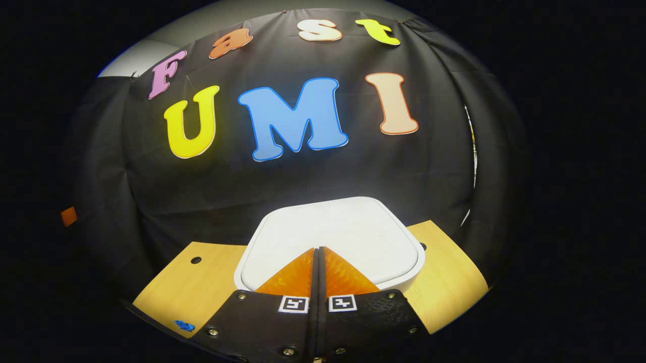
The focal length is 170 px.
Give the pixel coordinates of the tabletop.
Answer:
(449,282)

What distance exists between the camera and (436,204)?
1.897ft

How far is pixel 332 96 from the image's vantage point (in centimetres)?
48.0

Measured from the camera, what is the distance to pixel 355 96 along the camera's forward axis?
1.584 ft

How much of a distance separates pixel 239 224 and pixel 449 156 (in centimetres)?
93.9

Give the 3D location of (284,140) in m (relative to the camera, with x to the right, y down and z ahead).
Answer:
(-0.114, -0.173, 0.513)

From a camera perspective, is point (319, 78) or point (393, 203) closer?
point (319, 78)

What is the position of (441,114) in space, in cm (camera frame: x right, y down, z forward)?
(52.1, -34.2, 46.9)

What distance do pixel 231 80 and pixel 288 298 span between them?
2.388 ft

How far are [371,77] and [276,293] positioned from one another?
2.288 feet

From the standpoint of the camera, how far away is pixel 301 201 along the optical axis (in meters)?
0.574

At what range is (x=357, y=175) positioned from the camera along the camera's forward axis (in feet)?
1.831

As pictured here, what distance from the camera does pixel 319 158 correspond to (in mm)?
535

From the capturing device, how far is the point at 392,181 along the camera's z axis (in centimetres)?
56.8

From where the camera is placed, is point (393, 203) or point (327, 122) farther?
point (393, 203)

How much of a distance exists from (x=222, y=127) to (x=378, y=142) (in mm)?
577

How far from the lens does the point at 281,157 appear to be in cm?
52.8
